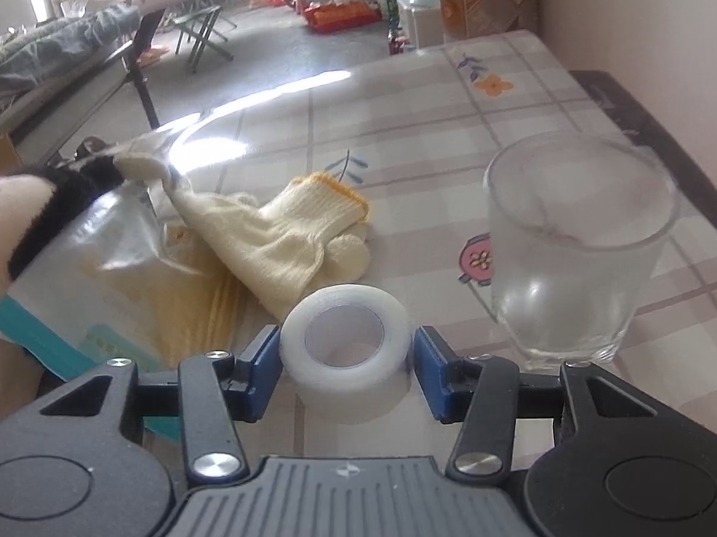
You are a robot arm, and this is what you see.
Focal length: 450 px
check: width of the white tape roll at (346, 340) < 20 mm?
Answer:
no
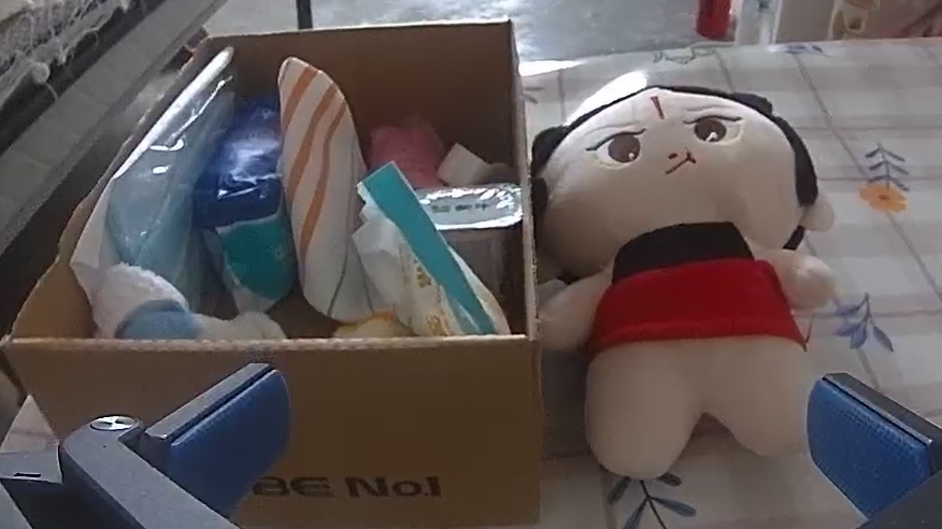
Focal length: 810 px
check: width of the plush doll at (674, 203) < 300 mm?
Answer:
yes
